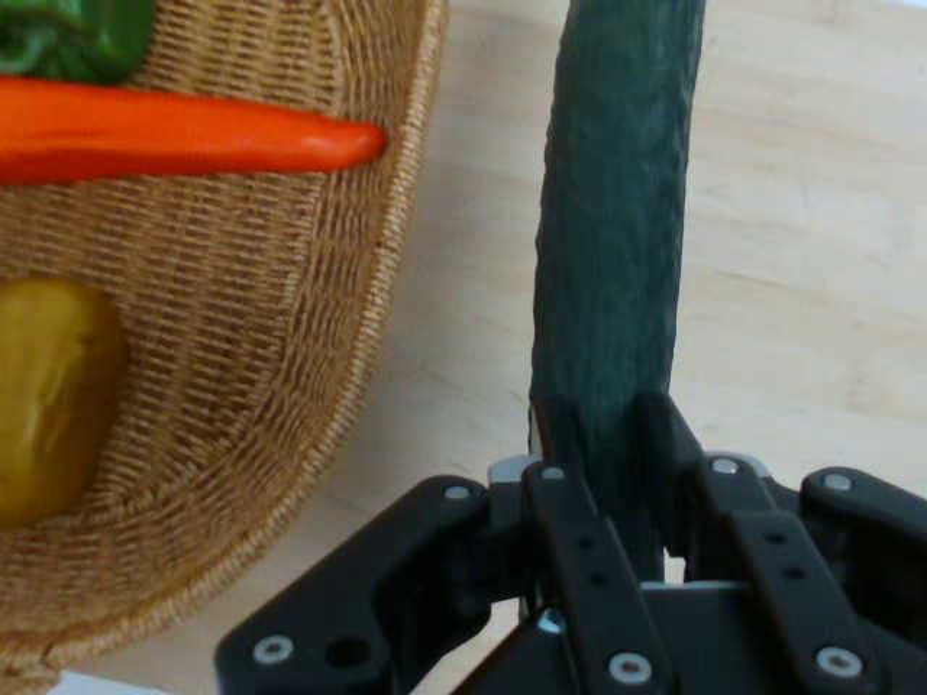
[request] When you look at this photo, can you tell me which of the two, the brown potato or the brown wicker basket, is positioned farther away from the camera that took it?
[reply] The more distant is the brown wicker basket.
